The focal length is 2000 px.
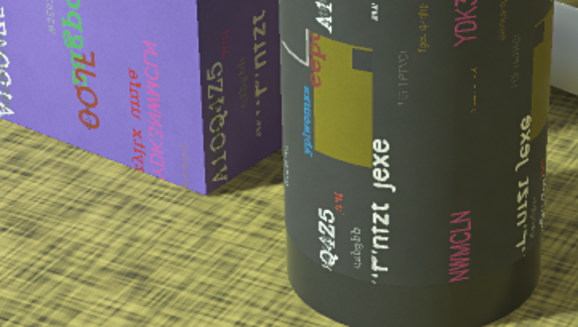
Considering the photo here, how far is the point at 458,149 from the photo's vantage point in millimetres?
471

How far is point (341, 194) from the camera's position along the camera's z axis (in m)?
0.483

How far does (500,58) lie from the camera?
464mm

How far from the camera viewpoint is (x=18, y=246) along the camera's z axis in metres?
0.538

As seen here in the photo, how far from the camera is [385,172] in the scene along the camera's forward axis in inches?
18.66

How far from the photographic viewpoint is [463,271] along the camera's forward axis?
488mm

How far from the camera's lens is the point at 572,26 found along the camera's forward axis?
1.950 ft

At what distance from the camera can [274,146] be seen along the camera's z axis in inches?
22.76

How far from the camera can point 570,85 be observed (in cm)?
59.6
